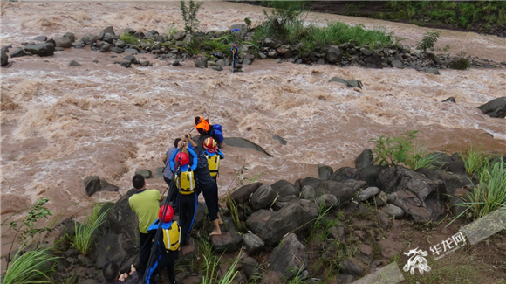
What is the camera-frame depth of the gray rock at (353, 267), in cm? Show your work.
Opposite edges: (339, 267), (364, 267)
True span parallel to the image plane ≈ 26.7 cm
Span in the image = 364 - 339 = 25 px
Focal length ≈ 340 px
Distance from the camera = focal length * true span / span in the image = 340 * 26.7 / 25 = 363.1 cm
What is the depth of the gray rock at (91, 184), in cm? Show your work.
Opposite edges: (90, 175), (90, 196)
True span parallel to the image plane ≈ 34.2 cm
Span in the image = 196 - 175 = 21 px
Distance from the camera = focal length * true span / span in the image = 340 * 34.2 / 21 = 553.7 cm
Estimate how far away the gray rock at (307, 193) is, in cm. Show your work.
Opposite edges: (300, 193), (315, 193)
True span parallel to the image plane ≈ 21.8 cm
Span in the image = 315 - 300 = 15 px
Distance from the camera = focal length * true span / span in the image = 340 * 21.8 / 15 = 494.1 cm
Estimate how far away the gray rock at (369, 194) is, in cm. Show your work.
Opposite edges: (357, 199), (378, 187)
True span parallel to the image plane ≈ 32.8 cm
Span in the image = sqrt((378 - 357)^2 + (199 - 187)^2) = 24 px
Distance from the camera = focal length * true span / span in the image = 340 * 32.8 / 24 = 464.7 cm
